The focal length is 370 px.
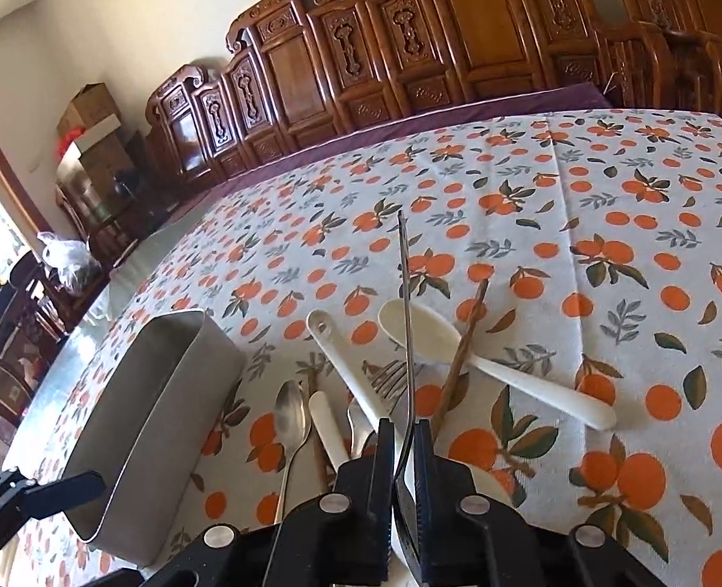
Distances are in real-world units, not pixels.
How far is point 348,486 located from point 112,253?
1.987 m

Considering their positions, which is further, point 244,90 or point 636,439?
point 244,90

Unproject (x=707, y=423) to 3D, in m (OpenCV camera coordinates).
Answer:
(0.167, 0.058, 0.111)

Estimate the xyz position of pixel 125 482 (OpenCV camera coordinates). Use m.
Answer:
(-0.160, 0.115, 0.183)

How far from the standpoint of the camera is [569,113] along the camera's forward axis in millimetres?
439

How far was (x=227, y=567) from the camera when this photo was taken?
5.4cm

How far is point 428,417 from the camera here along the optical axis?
19.1 cm

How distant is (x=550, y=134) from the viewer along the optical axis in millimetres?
397

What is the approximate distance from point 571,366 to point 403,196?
28.1 cm

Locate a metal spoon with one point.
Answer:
[409, 355]

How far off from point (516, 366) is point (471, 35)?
3.762 ft

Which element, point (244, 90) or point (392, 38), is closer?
point (392, 38)

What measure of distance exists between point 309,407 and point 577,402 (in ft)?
0.511

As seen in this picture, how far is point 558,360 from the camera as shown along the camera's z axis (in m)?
0.181

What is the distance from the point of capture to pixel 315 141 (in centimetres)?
134.9

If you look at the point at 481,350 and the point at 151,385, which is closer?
the point at 481,350

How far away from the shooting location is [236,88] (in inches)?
53.48

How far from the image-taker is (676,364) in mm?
142
